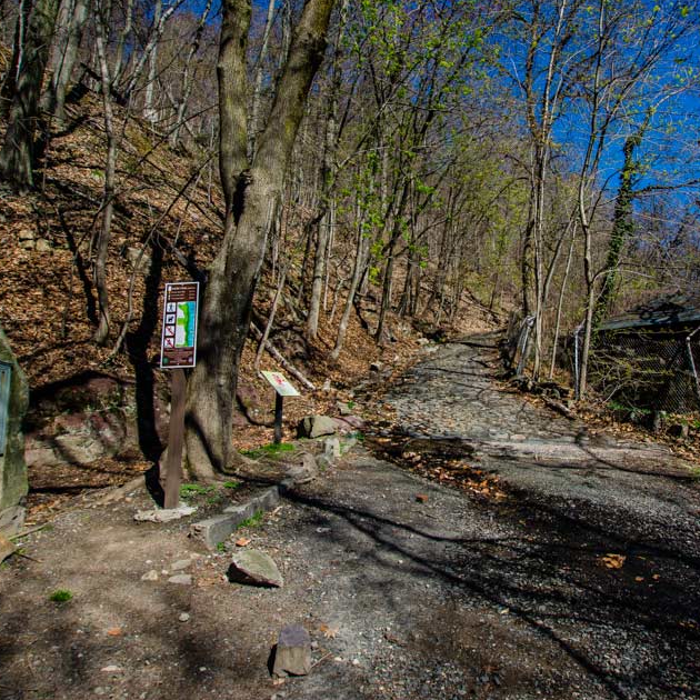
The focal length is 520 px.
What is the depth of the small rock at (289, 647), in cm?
273.2
